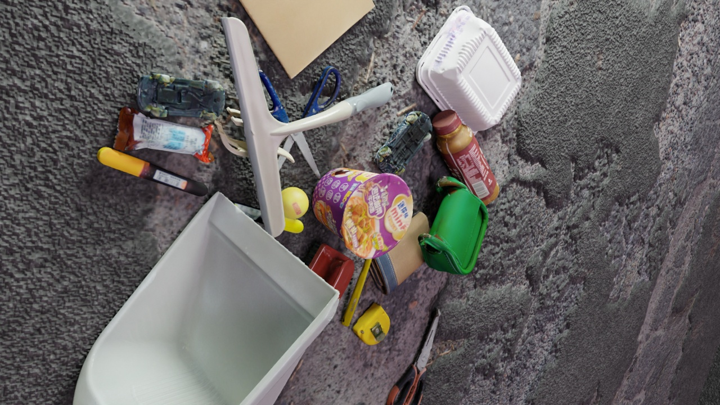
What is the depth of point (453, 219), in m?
0.77
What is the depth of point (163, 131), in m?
0.53
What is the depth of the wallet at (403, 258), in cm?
80.1
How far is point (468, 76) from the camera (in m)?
0.74
